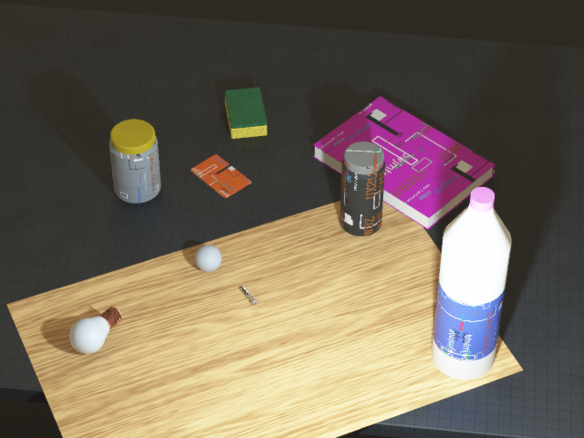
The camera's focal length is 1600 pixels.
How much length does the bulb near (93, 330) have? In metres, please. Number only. 0.08
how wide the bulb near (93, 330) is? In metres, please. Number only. 0.04
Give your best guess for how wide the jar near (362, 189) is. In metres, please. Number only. 0.06
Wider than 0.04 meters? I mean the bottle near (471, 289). yes
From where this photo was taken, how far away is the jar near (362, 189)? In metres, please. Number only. 2.31
